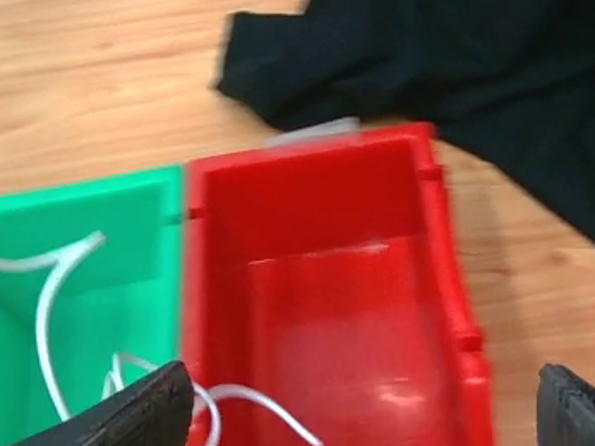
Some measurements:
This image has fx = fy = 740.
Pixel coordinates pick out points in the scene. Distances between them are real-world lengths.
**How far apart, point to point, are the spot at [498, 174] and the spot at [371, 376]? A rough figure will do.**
approx. 15 cm

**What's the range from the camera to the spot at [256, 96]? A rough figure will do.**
approx. 46 cm

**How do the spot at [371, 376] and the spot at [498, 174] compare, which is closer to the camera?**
the spot at [371, 376]

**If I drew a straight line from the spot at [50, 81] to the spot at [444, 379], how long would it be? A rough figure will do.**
approx. 37 cm

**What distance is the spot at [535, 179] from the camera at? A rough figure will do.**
approx. 40 cm

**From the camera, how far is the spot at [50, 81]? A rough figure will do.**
approx. 56 cm

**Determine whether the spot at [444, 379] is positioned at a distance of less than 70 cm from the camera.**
yes

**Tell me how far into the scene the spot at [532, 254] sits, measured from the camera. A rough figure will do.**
approx. 39 cm

